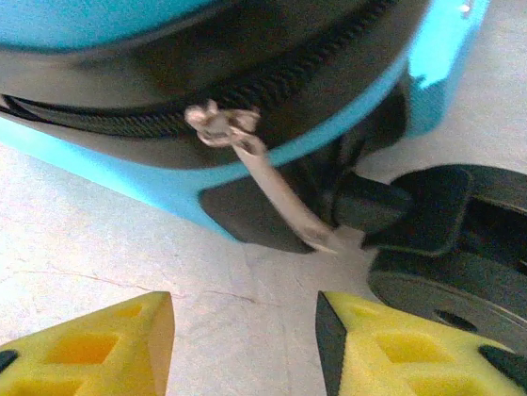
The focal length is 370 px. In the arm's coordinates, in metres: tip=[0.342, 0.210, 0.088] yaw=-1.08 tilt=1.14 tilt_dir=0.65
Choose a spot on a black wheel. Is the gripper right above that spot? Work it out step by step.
Black wheel: at (483, 288)
Where the gripper would land: (305, 364)
Offset right in the image ≈ 0.058 m
Offset up in the image ≈ 0.004 m
Image right, in the arm's axes = (cos(yaw), sin(yaw)) = (cos(-1.08), sin(-1.08)) = (0.471, -0.882)
Image up, in the arm's axes = (-sin(yaw), cos(yaw)) = (0.882, 0.471)
Move = offset right * image right + offset up * image up = 0.058 * (0.471, -0.882) + 0.004 * (0.882, 0.471) = (0.031, -0.049) m
Target = tip + move = (0.342, 0.210) + (0.031, -0.049) = (0.373, 0.161) m
Distance to move = sqrt(0.031^2 + (-0.049)^2) = 0.058 m
Lined up (within 0.02 m)? 0.058 >= 0.02, so no
